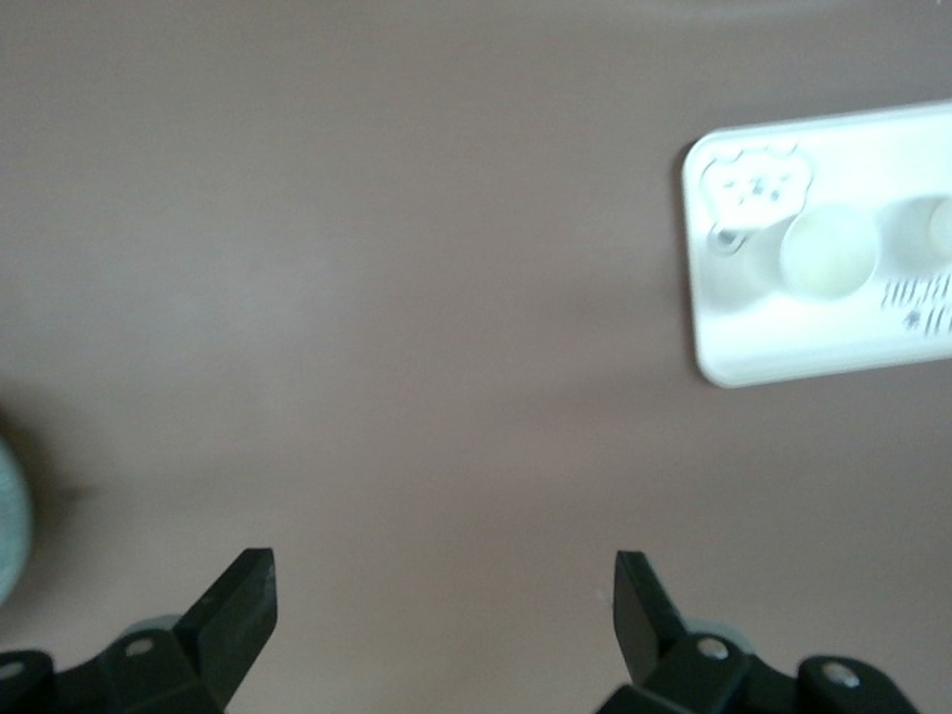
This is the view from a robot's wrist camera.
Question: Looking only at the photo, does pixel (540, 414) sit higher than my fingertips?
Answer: yes

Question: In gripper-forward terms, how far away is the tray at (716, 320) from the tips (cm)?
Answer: 36.1 centimeters

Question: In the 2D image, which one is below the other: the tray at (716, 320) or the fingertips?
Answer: the fingertips

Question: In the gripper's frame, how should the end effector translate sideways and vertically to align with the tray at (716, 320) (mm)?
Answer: 222 millimeters right, 70 millimeters up

